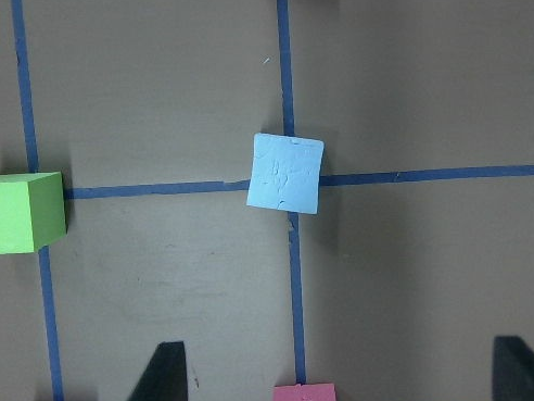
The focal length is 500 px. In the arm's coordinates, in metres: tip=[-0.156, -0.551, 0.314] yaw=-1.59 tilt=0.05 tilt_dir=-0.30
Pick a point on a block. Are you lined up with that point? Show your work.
Block: at (10, 213)
Spot straight below the gripper: (308, 209)
Gap right in the picture ≈ -0.245 m
Gap up in the picture ≈ 0.012 m
Picture right, in the arm's axes = (cos(yaw), sin(yaw)) = (cos(-1.59), sin(-1.59)) = (-0.019, -1.000)
Picture up, in the arm's axes = (-sin(yaw), cos(yaw)) = (1.000, -0.019)
Move = gap right × picture right + gap up × picture up = -0.245 × (-0.019, -1.000) + 0.012 × (1.000, -0.019) = (0.017, 0.245) m
Goal = tip + move = (-0.156, -0.551) + (0.017, 0.245) = (-0.139, -0.306) m
Distance to move = √(0.017² + 0.245²) = 0.246 m
Lined up (within 0.02 m)? 0.246 ≥ 0.02, so no
